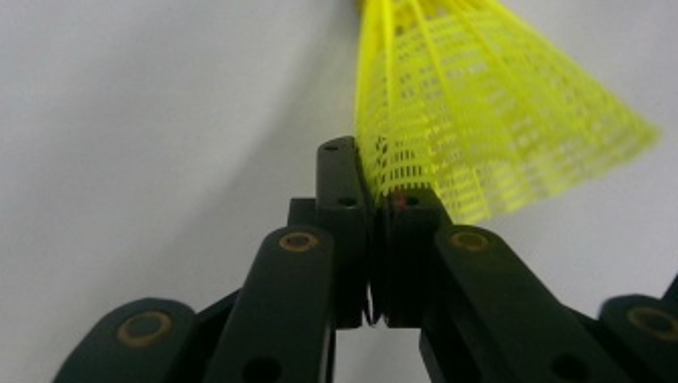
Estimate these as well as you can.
camera depth of the spot at (86, 187) (mm)	114
range to the spot at (369, 51) (mm)	106
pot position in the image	no pot in view
